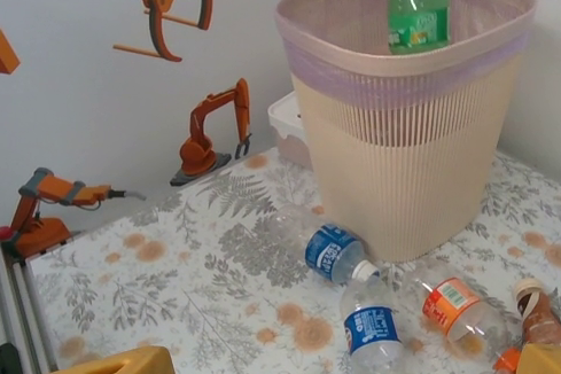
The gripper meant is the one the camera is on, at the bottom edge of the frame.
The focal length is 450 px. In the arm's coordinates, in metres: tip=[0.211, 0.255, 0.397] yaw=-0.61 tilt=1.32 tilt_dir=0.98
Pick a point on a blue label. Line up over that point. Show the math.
Blue label: pixel (368, 325)
Spot straight below the gripper: below the image
Error right in the image ≈ 0.005 m
Error up in the image ≈ 0.227 m
Image right, in the arm's axes = (cos(yaw), sin(yaw)) = (cos(-0.61), sin(-0.61)) = (0.820, -0.573)
Image up, in the arm's axes = (-sin(yaw), cos(yaw)) = (0.573, 0.820)
Move = error right × image right + error up × image up = 0.005 × (0.820, -0.573) + 0.227 × (0.573, 0.820) = (0.134, 0.183) m
Goal = tip + move = (0.211, 0.255) + (0.134, 0.183) = (0.345, 0.438) m
Length of the move = √(0.134² + 0.183²) = 0.227 m
Lined up already (within 0.02 m)? 0.227 ≥ 0.02, so no
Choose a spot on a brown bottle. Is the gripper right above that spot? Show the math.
Brown bottle: pixel (542, 325)
Spot straight below the gripper: below the image
Error right in the image ≈ 0.185 m
Error up in the image ≈ 0.223 m
Image right, in the arm's axes = (cos(yaw), sin(yaw)) = (cos(-0.61), sin(-0.61)) = (0.820, -0.573)
Image up, in the arm's axes = (-sin(yaw), cos(yaw)) = (0.573, 0.820)
Move = error right × image right + error up × image up = 0.185 × (0.820, -0.573) + 0.223 × (0.573, 0.820) = (0.279, 0.077) m
Goal = tip + move = (0.211, 0.255) + (0.279, 0.077) = (0.490, 0.332) m
Length of the move = √(0.279² + 0.077²) = 0.289 m
Lined up (within 0.02 m)? 0.289 ≥ 0.02, so no
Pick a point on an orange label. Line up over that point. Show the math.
Orange label: pixel (452, 296)
Spot straight below the gripper: below the image
Error right in the image ≈ 0.098 m
Error up in the image ≈ 0.256 m
Image right, in the arm's axes = (cos(yaw), sin(yaw)) = (cos(-0.61), sin(-0.61)) = (0.820, -0.573)
Image up, in the arm's axes = (-sin(yaw), cos(yaw)) = (0.573, 0.820)
Move = error right × image right + error up × image up = 0.098 × (0.820, -0.573) + 0.256 × (0.573, 0.820) = (0.227, 0.154) m
Goal = tip + move = (0.211, 0.255) + (0.227, 0.154) = (0.438, 0.409) m
Length of the move = √(0.227² + 0.154²) = 0.274 m
Lined up already (within 0.02 m)? 0.274 ≥ 0.02, so no
